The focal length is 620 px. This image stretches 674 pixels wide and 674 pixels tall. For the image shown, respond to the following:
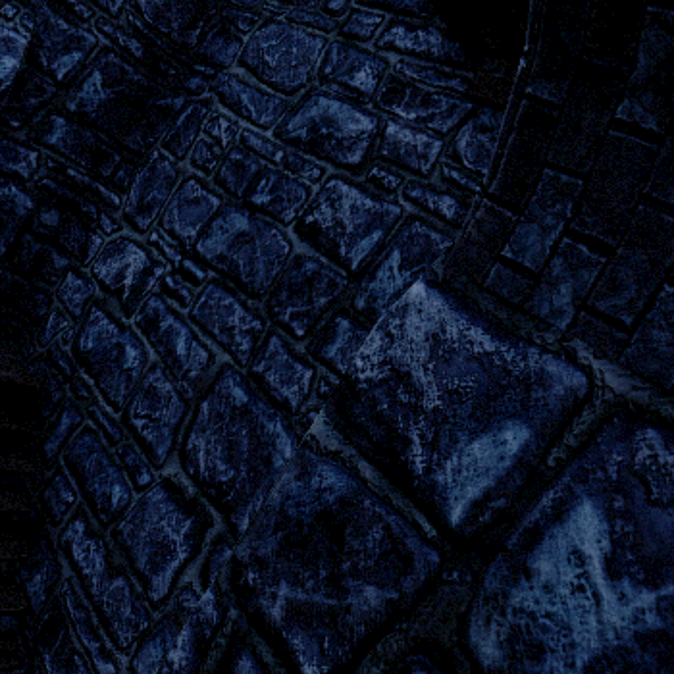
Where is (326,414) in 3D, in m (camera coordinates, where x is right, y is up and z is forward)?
(-0.02, -0.27, 2.24)

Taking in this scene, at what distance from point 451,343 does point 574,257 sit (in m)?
0.48

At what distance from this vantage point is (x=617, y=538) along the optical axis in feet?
4.99

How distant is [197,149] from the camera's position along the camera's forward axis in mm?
6292

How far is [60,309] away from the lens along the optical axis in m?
6.93

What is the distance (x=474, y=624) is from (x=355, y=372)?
0.89 metres

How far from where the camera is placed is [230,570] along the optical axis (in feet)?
7.60

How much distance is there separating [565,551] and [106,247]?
6.13m

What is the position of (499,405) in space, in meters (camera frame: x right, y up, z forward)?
(0.49, -0.20, 1.82)

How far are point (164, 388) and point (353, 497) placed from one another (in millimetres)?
3736

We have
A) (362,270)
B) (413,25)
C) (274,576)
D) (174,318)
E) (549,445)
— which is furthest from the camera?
(174,318)

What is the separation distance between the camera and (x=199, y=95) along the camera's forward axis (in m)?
6.59

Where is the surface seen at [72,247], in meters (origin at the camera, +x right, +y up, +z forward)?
(-2.83, 1.02, 7.17)

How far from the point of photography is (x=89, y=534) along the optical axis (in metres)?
5.52

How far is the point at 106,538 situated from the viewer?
537 centimetres

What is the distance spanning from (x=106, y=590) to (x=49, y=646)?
28.3 inches

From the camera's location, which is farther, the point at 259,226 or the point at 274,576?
the point at 259,226

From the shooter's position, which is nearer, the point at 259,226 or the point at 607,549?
the point at 607,549

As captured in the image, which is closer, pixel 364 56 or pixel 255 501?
pixel 255 501

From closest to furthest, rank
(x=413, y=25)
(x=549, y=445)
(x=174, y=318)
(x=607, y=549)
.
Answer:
(x=607, y=549) → (x=549, y=445) → (x=413, y=25) → (x=174, y=318)

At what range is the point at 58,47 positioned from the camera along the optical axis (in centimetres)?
643

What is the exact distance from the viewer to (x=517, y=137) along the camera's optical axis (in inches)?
74.9

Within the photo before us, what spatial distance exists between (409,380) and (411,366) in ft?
0.15
